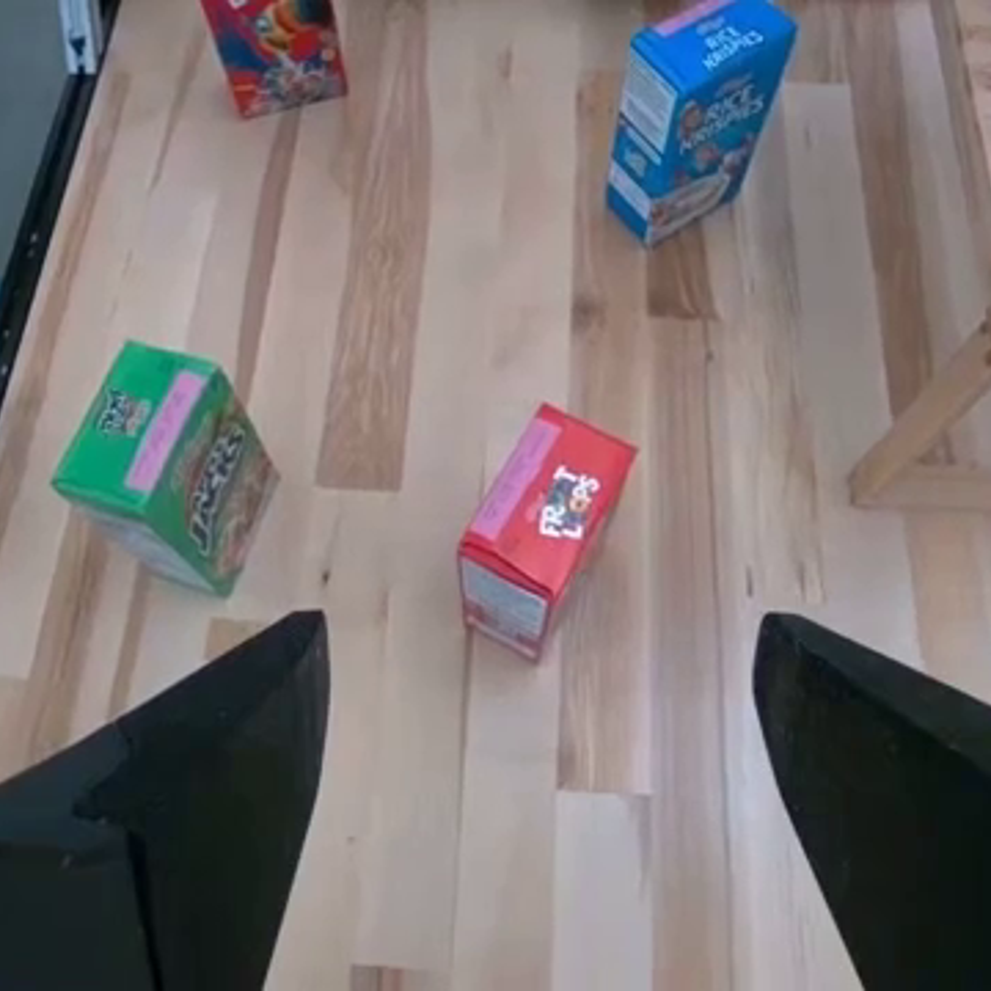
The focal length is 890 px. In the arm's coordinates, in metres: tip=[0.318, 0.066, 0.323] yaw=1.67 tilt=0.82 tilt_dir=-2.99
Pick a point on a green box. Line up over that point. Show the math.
Green box: pixel (163, 472)
Where the gripper would land: (526, 861)
Error right in the picture ≈ -0.142 m
Error up in the picture ≈ 0.137 m
Picture right, in the arm's axes = (cos(yaw), sin(yaw)) = (cos(1.67), sin(1.67)) = (-0.099, 0.995)
Picture up, in the arm's axes = (-sin(yaw), cos(yaw)) = (-0.995, -0.099)
Move = error right · picture right + error up · picture up = -0.142 · (-0.099, 0.995) + 0.137 · (-0.995, -0.099) = (-0.122, -0.155) m
New position = tip + move = (0.318, 0.066) + (-0.122, -0.155) = (0.196, -0.089) m
Length of the move = √((-0.122)² + (-0.155)²) = 0.197 m
Lined up already (within 0.02 m)? 0.197 ≥ 0.02, so no
